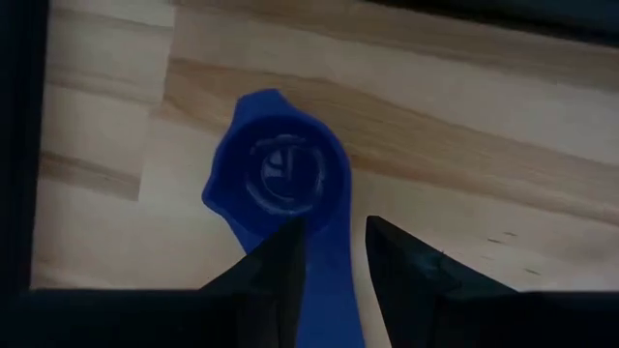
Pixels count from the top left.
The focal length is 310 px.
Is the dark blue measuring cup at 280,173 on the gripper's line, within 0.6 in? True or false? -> False
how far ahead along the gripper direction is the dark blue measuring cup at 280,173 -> Approx. 33 mm
